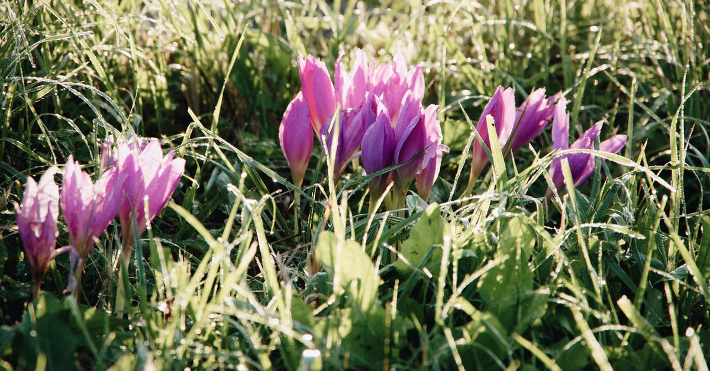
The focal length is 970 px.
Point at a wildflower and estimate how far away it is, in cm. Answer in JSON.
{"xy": [88, 209], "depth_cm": 49.1}
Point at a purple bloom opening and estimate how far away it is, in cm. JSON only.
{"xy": [39, 223], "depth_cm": 47.9}
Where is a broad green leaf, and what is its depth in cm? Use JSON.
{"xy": [513, 279], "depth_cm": 49.8}
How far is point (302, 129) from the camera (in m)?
0.595
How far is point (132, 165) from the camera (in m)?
0.503
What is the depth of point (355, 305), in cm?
47.6
